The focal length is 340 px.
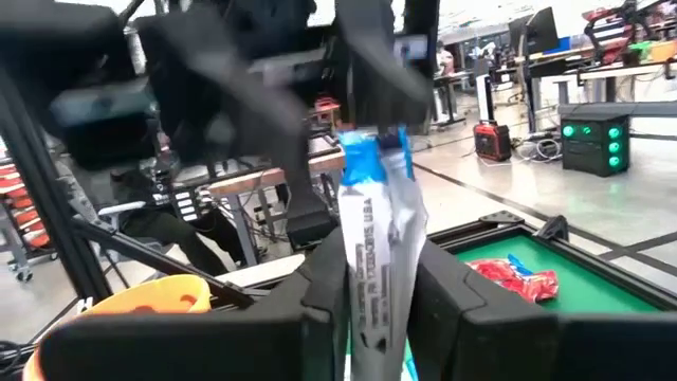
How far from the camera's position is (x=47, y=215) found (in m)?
0.50

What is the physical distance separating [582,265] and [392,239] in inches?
21.35

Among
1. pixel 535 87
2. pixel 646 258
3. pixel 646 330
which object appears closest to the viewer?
pixel 646 330

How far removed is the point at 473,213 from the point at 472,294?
9.353 feet

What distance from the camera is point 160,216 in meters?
2.00

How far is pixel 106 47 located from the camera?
5.31 inches

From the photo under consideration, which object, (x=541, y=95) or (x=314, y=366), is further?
(x=541, y=95)

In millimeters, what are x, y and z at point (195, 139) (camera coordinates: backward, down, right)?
(-140, -20, -58)

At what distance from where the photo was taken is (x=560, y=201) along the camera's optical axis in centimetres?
254.6

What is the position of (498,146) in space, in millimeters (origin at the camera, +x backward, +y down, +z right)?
(-3684, -451, 1747)

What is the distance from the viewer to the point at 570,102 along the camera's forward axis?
127.44 inches

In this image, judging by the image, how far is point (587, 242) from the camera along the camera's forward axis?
6.475 feet

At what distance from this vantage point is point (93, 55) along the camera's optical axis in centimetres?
13.4

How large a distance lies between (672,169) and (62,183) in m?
3.60

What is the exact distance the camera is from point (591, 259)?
1.575 ft

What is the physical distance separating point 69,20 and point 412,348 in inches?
6.24

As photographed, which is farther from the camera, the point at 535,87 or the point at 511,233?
the point at 535,87

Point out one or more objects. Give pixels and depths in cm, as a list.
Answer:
- white-and-blue wrapped candy packet (378, 229): 7.5 cm
